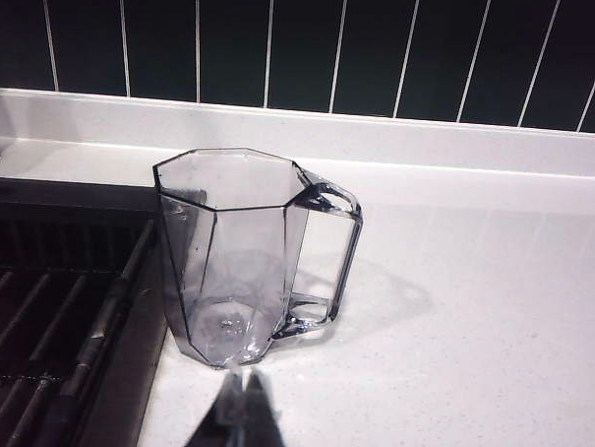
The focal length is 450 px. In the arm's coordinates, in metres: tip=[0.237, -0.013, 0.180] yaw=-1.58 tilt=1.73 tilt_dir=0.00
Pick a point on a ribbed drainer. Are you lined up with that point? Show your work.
Ribbed drainer: at (34, 340)
Where the gripper would land if lowered vertically: below the picture
Error right in the picture ≈ -0.173 m
Error up in the picture ≈ 0.195 m
Picture right, in the arm's axes = (cos(yaw), sin(yaw)) = (cos(-1.58), sin(-1.58)) = (-0.009, -1.000)
Picture up, in the arm's axes = (-sin(yaw), cos(yaw)) = (1.000, -0.009)
Move = error right × picture right + error up × picture up = -0.173 × (-0.009, -1.000) + 0.195 × (1.000, -0.009) = (0.197, 0.171) m
Goal = tip + move = (0.237, -0.013) + (0.197, 0.171) = (0.434, 0.158) m
Distance to move = √(0.197² + 0.171²) = 0.261 m
Lined up (within 0.02 m)? 0.261 ≥ 0.02, so no
